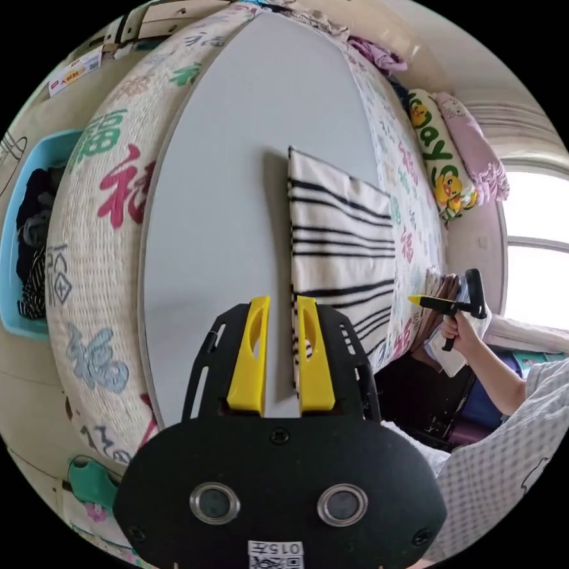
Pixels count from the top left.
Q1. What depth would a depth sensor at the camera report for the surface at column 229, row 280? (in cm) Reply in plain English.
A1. Close to 16.3 centimetres.

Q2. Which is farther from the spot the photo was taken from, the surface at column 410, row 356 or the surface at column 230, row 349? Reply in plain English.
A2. The surface at column 410, row 356 is further away.

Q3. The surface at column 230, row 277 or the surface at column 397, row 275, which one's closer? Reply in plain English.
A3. the surface at column 230, row 277

